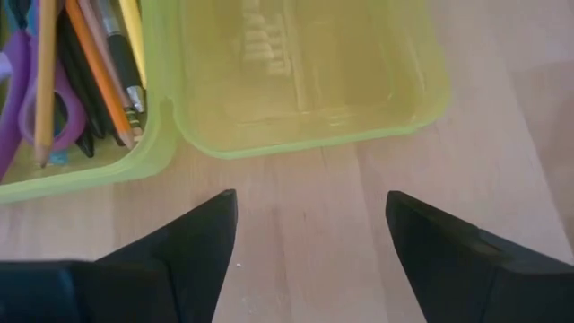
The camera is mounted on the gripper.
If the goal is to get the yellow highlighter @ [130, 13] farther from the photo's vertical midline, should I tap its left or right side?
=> right
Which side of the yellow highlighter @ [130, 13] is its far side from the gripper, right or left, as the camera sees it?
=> left
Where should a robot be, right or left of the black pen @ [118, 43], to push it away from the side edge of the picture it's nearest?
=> left
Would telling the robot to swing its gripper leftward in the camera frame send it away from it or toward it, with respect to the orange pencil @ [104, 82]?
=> toward it
